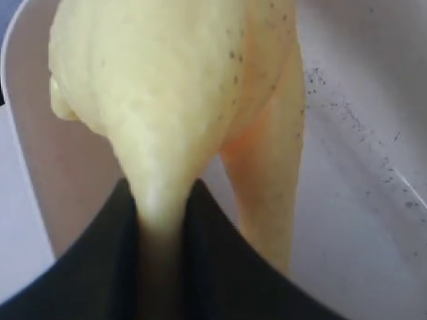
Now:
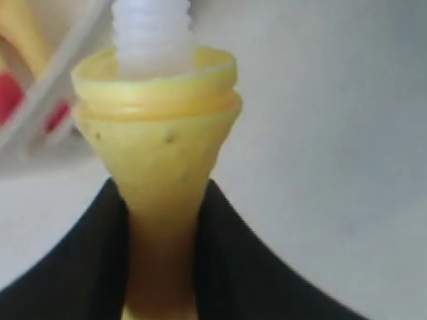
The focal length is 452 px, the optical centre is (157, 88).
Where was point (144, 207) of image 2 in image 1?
moved
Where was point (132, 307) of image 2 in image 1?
moved
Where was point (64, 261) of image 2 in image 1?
on the gripper
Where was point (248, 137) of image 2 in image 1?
out of view
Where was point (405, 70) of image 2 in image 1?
out of view
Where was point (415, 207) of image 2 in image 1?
out of view
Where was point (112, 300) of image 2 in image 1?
on the gripper
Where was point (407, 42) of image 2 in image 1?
out of view
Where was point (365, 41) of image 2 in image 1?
out of view
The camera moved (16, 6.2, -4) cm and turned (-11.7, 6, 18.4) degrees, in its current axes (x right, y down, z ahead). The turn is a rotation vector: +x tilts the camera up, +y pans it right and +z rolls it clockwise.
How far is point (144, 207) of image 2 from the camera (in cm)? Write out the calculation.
Same point in image 1: it moved, so can't triangulate
Depth ~ 9.3 cm
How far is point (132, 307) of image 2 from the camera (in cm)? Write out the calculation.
Same point in image 1: it moved, so can't triangulate
Depth ~ 10.1 cm
